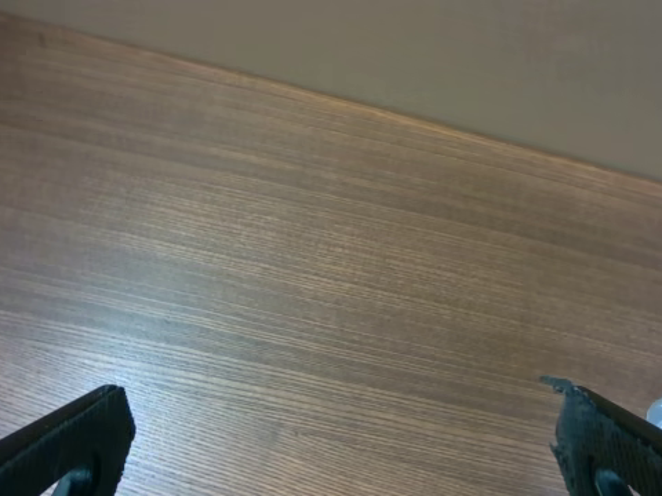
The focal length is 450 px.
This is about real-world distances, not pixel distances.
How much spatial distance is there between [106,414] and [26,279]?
27.0 centimetres

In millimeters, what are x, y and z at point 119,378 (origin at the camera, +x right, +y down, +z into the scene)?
(-128, 79, 275)

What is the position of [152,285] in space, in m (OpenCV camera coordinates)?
(-0.121, 0.026, 0.307)

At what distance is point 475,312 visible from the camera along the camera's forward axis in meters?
0.31

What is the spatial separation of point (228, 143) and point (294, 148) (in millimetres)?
55

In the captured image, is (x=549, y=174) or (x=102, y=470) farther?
(x=549, y=174)

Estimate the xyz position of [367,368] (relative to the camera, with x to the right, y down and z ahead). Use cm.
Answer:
(2.4, 7.7, 28.6)

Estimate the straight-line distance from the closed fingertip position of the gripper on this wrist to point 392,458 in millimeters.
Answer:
189

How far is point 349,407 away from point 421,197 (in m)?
0.17

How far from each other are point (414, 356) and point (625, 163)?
261mm

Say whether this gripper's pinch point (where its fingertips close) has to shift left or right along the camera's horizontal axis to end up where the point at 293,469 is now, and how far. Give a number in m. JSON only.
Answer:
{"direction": "left", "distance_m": 0.024}

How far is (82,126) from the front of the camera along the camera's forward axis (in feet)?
1.24

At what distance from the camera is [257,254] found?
12.78 inches

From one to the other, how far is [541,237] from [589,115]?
0.350ft

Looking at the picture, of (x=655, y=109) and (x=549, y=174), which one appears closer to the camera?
(x=655, y=109)

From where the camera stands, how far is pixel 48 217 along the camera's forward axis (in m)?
0.33

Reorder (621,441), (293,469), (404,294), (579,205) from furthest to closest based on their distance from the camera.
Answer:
1. (579,205)
2. (404,294)
3. (293,469)
4. (621,441)

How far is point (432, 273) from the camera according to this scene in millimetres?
323

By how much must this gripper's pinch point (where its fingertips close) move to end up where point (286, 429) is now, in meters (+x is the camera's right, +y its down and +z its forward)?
(-0.029, 0.073, 0.169)

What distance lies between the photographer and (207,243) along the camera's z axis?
32.6 cm

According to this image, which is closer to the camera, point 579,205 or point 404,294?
point 404,294

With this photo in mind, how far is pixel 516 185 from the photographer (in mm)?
372

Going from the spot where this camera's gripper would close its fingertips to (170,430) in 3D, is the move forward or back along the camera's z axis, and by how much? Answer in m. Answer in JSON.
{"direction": "forward", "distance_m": 0.165}

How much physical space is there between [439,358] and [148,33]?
0.38 m

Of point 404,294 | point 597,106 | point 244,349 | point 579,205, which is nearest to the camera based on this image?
point 244,349

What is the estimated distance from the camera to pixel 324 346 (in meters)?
0.29

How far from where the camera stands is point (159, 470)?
0.25 metres
